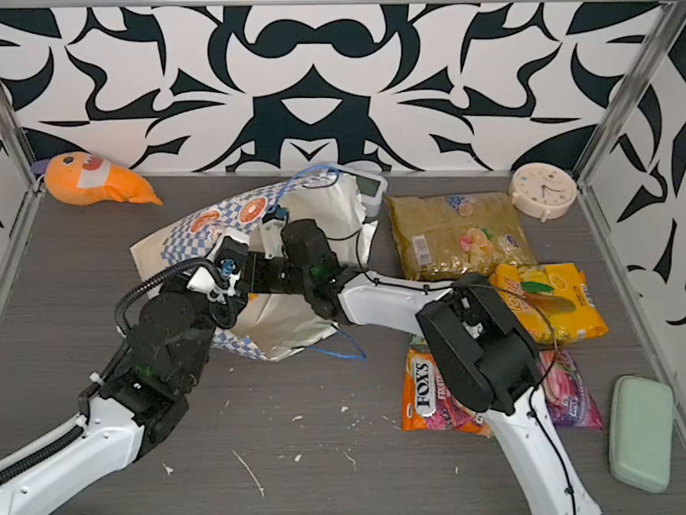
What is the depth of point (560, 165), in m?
1.21
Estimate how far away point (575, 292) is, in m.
0.98
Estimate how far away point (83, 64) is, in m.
1.07
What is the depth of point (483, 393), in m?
0.60
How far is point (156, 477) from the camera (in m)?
0.85
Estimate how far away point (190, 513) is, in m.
0.82
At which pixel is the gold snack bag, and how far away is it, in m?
(434, 235), 1.074 m
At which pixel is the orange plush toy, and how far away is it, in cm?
(70, 178), 112.4 cm
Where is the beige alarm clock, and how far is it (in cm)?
(541, 191), 117.2 cm
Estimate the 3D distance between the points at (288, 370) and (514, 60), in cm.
70.0
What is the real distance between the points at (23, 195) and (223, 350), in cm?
73.3
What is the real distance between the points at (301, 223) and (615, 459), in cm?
56.5
